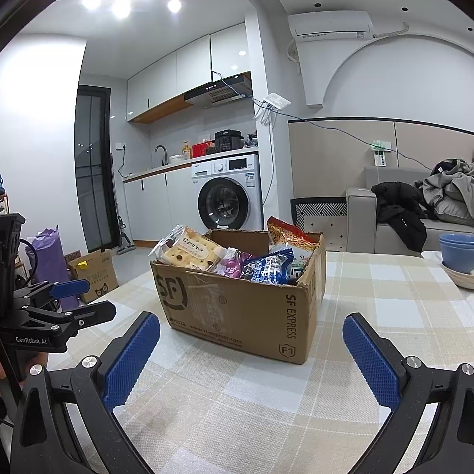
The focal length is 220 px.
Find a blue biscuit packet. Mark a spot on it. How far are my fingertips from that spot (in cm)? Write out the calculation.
Where the fingertips would meet: pixel (253, 314), depth ≈ 12.9 cm
Blue biscuit packet: pixel (272, 269), depth ≈ 23.0 cm
Ahead = object depth − fingertip depth = 23.0 − 12.9 = 10.1 cm
Right of the fingertips ≈ 2.1 cm
Down from the fingertips ≈ -2.0 cm
Distance = √(ahead² + right² + down²) = √(10.1² + 2.1² + (-2.0)²) = 10.5 cm
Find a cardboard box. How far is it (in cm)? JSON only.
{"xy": [264, 319], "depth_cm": 21.2}
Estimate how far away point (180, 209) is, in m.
2.114
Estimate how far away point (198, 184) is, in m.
1.890
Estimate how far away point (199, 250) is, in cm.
27.0
